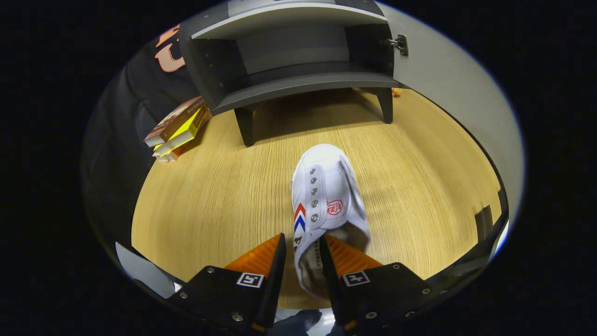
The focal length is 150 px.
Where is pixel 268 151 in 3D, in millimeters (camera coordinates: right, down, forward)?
(-69, -52, 298)

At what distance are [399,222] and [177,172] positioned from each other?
510 millimetres

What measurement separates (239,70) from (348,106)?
337 mm

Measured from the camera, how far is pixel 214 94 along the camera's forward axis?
0.199 metres

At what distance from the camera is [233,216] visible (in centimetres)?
22.4

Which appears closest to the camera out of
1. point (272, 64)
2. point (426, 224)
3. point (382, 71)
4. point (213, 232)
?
point (426, 224)

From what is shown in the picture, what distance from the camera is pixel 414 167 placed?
0.224 metres

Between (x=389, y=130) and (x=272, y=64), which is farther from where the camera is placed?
(x=272, y=64)

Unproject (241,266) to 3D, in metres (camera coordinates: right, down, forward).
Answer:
(-0.043, 0.074, 0.082)

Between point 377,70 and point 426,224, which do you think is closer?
point 426,224

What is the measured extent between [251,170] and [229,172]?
5.2 centimetres

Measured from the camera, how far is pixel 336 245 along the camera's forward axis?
0.113 meters

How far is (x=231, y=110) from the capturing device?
474 mm

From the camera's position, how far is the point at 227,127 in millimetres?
394

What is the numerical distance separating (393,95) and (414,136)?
0.237m

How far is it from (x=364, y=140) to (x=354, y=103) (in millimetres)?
169

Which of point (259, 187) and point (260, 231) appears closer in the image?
point (260, 231)

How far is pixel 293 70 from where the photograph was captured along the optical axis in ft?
0.993

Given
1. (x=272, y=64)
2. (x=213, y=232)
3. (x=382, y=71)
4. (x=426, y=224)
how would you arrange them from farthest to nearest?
(x=272, y=64) > (x=382, y=71) > (x=213, y=232) > (x=426, y=224)

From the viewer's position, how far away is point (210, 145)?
35.6 cm

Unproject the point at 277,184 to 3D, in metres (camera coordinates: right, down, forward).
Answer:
(-0.041, 0.019, 0.250)

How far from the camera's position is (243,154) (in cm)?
30.6

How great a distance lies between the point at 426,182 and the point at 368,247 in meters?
0.165
